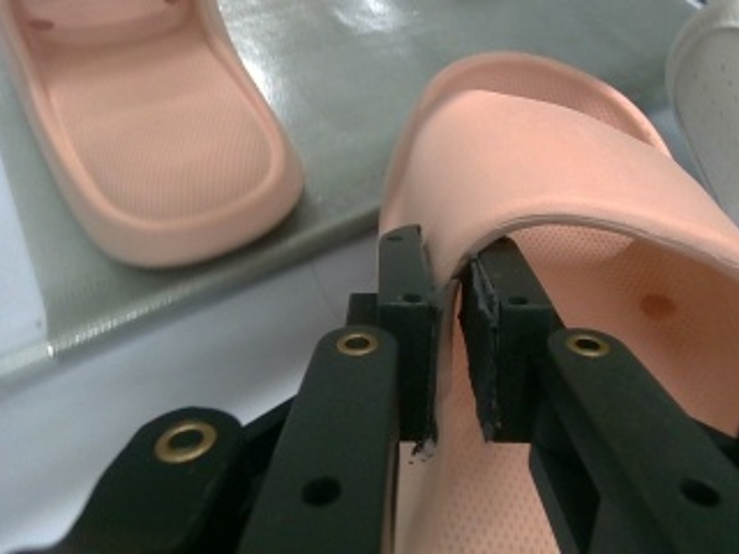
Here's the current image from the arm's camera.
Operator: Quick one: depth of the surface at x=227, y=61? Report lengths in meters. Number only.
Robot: 0.231
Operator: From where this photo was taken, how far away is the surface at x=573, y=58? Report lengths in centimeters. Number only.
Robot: 29.3
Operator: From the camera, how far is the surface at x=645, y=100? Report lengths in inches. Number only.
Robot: 10.7
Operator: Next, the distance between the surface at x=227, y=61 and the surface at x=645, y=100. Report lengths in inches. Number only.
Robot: 8.8
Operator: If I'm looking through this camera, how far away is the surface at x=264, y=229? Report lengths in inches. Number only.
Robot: 7.8
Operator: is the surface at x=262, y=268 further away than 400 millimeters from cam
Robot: No
